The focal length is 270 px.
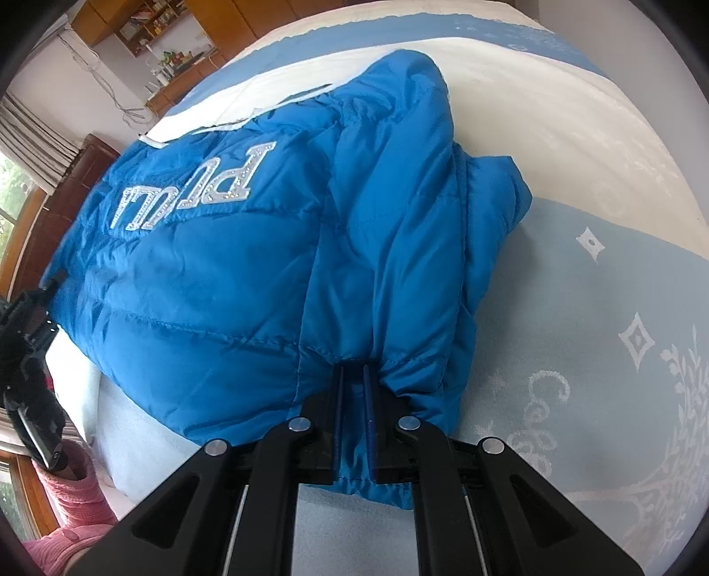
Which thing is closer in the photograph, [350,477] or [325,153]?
[350,477]

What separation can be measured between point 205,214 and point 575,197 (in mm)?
232

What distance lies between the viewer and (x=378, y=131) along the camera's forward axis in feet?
0.436

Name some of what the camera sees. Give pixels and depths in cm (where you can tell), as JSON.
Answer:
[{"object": "jacket", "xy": [222, 288], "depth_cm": 11.7}, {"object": "pink sleeve", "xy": [67, 510]}, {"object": "bed", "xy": [598, 288]}]

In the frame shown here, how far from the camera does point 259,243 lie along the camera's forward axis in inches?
4.81

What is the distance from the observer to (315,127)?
0.153 metres

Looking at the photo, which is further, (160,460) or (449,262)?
(160,460)

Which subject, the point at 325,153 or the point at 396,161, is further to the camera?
the point at 325,153

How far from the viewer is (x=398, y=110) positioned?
5.35 inches

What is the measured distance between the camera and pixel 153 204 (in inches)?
6.52

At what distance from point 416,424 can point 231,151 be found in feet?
0.672

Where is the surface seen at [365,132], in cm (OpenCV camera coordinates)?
(0.6, -9.6, 13.3)

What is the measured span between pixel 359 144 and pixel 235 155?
9.3 cm

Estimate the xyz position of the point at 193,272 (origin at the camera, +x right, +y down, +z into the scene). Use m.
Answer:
(-0.084, -0.014, 0.123)

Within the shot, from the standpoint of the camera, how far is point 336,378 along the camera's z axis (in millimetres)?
97

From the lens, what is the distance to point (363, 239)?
117 mm

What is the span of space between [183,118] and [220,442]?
63.4cm

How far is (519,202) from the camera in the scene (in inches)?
4.09
